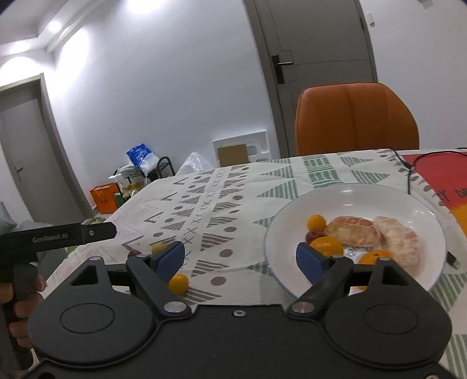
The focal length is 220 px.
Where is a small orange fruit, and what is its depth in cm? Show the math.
Position in the image: (317, 223)
Opposite edges: (307, 221), (326, 224)
Apparent size = √((326 − 307)² + (224 − 221)²) = 19 px
True size ≈ 2.4 cm
Depth = focal length × true size ÷ apparent size = 220 × 2.4 ÷ 19 = 27.8 cm
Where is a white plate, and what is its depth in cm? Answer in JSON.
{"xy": [368, 201], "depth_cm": 25.8}
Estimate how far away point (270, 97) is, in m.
1.54
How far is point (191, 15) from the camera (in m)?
1.29
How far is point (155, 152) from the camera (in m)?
1.96
